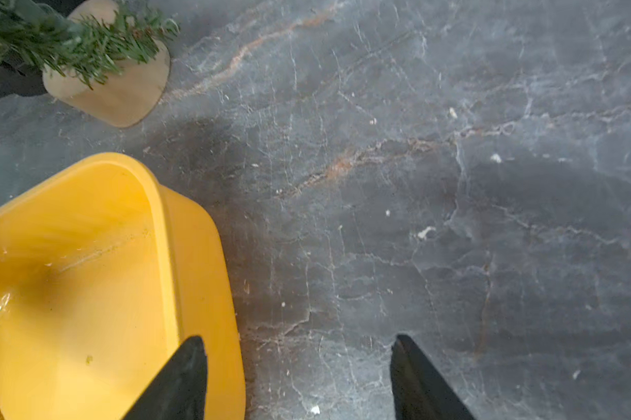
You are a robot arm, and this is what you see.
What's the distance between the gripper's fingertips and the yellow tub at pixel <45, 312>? 245 mm
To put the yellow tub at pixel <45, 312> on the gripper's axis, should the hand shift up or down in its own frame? down
